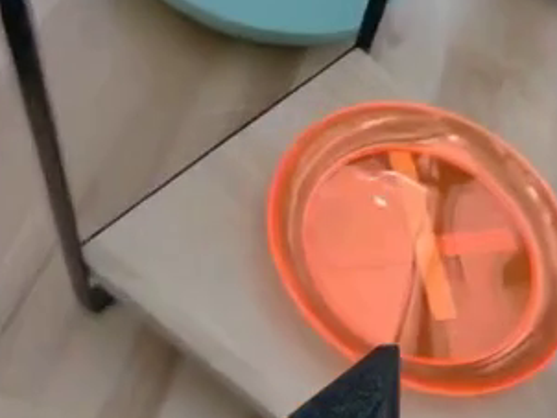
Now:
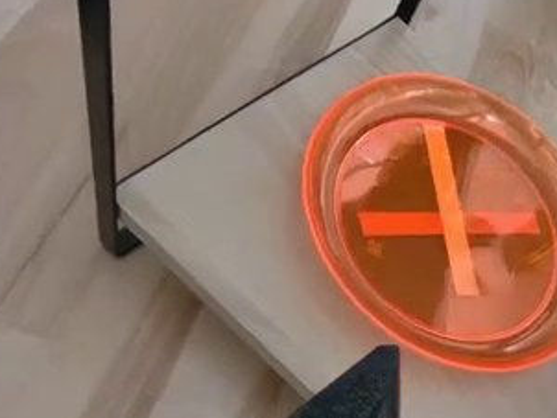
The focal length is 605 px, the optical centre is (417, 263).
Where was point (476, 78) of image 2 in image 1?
[442, 99]
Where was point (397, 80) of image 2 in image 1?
[357, 111]
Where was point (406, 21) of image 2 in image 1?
[366, 50]
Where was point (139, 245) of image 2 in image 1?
[113, 301]
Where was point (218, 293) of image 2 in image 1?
[192, 341]
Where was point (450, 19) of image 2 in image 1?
[414, 43]
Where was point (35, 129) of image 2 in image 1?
[6, 194]
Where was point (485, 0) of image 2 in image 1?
[448, 21]
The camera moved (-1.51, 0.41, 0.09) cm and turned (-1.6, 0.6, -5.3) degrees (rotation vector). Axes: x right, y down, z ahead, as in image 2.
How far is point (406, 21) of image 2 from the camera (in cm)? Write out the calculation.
Same point in image 1: (366, 50)
Lens distortion: small
Without the rotation = (366, 50) rotated by (1.6, -0.6, 5.3) degrees = (380, 27)
Disparity in x = 380 - 406 = -26 px
Pixels from centre = 380 - 417 = -37 px
Depth = (focal length * move right - pixels from centre * move ahead) / disparity = (605 * (-1.51) - (-37) * 0.09) / (-26) = (-913.55 - (-3.33)) / (-26) = -910.22 / (-26) = 35.0 cm
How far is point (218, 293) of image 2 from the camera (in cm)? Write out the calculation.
Same point in image 1: (192, 341)
Lens distortion: small
Without the rotation = (192, 341) rotated by (1.6, -0.6, 5.3) degrees = (180, 303)
Disparity in x = 180 - 218 = -38 px
Pixels from centre = 180 - 417 = -237 px
Depth = (focal length * move right - pixels from centre * move ahead) / disparity = (605 * (-1.51) - (-237) * 0.09) / (-38) = (-913.55 - (-21.33)) / (-38) = -892.22 / (-38) = 23.5 cm
